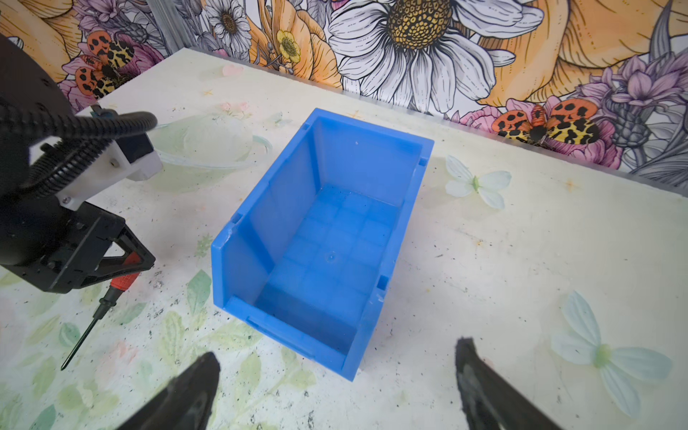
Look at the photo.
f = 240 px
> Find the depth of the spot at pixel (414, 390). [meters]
Around 0.250 meters.
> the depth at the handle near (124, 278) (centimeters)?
Its depth is about 26.3 centimeters.
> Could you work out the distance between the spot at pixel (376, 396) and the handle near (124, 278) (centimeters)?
Approximately 29.6 centimeters.
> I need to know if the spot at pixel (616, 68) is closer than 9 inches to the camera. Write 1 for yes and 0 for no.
0
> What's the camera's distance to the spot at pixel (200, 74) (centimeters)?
Approximately 56.7 centimeters.
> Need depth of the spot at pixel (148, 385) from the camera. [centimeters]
Estimated at 25.7 centimeters.
